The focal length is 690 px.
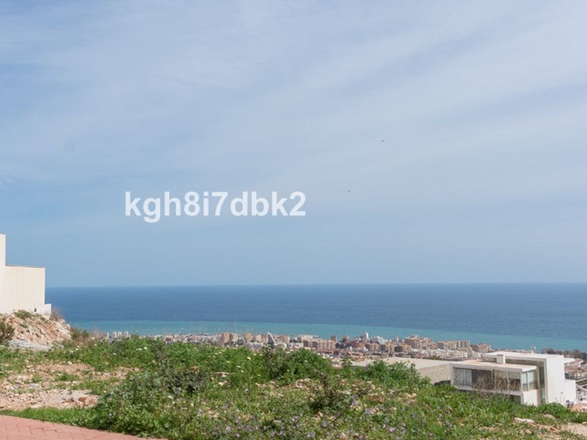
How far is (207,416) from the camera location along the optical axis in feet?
23.6

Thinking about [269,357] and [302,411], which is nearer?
[302,411]

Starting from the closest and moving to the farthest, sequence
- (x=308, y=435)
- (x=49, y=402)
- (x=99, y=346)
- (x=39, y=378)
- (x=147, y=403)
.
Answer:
(x=308, y=435), (x=147, y=403), (x=49, y=402), (x=39, y=378), (x=99, y=346)

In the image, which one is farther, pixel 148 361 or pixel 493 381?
pixel 493 381

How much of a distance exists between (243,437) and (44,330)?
25.2 metres

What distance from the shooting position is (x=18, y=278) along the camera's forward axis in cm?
3127

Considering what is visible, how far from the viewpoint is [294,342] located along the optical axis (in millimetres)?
17584

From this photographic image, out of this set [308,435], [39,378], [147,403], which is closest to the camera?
[308,435]

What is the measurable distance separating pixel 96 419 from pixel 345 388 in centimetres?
331

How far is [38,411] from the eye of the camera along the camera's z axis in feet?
25.7

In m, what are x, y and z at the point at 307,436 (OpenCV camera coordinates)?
(0.12, 1.96, 6.34)

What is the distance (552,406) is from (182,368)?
5410 mm

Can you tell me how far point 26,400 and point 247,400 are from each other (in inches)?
116

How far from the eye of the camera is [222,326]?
2161cm

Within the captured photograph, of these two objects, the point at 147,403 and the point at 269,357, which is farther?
the point at 269,357

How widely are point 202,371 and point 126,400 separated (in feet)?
5.87

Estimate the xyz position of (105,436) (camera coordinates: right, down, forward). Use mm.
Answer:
(-1929, 2218, 6947)

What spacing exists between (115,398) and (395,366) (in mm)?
5969

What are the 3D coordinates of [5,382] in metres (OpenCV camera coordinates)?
(-4.40, 2.50, 10.20)

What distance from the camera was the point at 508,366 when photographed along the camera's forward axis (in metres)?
27.7

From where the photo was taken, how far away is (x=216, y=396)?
8704 millimetres

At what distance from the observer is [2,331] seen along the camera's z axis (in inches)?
770

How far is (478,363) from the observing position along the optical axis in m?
29.4
